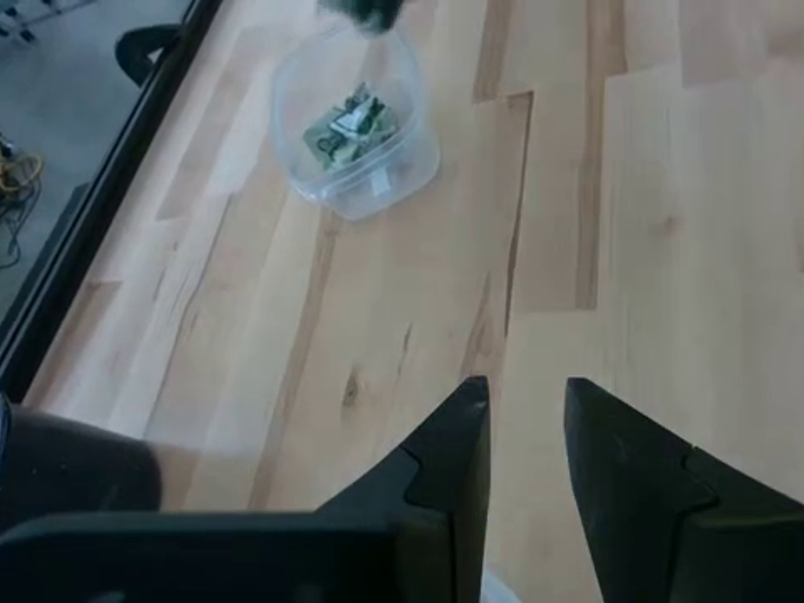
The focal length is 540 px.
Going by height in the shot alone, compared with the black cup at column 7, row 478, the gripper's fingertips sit higher.
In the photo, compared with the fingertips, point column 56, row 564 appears lower.
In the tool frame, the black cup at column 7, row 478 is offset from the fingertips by 212 mm to the left, 92 mm down and 93 mm forward.
